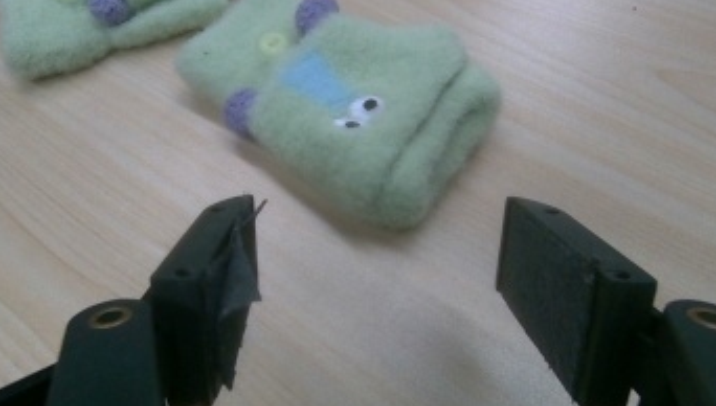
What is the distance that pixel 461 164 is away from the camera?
0.473 ft

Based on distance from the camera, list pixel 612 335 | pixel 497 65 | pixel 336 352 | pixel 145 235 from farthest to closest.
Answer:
1. pixel 497 65
2. pixel 145 235
3. pixel 336 352
4. pixel 612 335

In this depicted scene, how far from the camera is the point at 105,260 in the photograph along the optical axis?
0.469 ft

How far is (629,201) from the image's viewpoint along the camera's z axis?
144 mm

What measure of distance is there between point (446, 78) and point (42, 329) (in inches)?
5.72

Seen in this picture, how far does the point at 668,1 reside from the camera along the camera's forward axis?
0.611ft

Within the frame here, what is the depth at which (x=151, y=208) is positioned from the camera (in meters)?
0.151

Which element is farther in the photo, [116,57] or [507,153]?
[116,57]

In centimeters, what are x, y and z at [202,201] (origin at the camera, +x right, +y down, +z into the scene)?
(-5.3, 0.0, 15.2)

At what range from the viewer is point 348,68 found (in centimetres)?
15.0

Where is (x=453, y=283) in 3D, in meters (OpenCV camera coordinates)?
(0.027, 0.023, 0.134)

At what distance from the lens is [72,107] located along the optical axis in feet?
0.574

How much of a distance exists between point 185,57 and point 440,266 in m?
0.119

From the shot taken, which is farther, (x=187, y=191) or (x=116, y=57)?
(x=116, y=57)

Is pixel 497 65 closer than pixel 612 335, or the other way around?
pixel 612 335

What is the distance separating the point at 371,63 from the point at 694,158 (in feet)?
0.356

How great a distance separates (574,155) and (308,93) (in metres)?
0.090

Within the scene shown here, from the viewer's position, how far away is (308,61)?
0.494ft

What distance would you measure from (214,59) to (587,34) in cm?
14.3

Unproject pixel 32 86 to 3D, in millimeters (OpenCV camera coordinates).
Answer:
(-136, -49, 181)

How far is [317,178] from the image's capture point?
0.140 m

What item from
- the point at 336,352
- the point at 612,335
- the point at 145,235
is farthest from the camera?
the point at 145,235

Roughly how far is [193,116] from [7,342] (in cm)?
9.5
